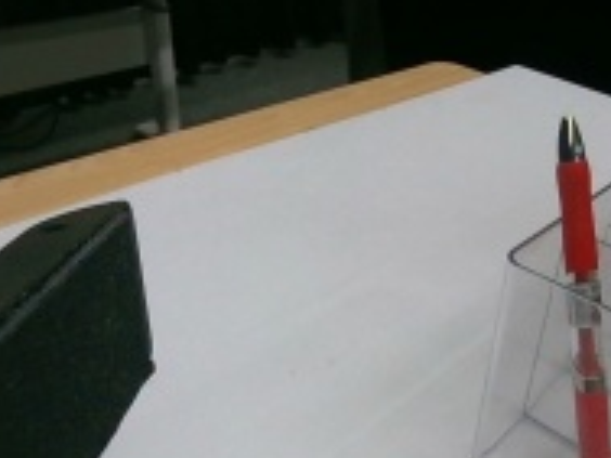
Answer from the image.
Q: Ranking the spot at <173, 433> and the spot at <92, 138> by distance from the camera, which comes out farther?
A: the spot at <92, 138>
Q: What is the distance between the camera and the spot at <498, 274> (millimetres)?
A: about 395 millimetres
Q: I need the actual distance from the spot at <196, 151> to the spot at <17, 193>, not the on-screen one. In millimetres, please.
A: about 132 millimetres
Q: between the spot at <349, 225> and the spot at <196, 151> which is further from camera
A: the spot at <196, 151>
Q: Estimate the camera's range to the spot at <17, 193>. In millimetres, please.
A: about 516 millimetres
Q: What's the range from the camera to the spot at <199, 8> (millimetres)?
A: about 2466 millimetres
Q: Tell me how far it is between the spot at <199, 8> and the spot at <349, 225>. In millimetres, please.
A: about 2185 millimetres
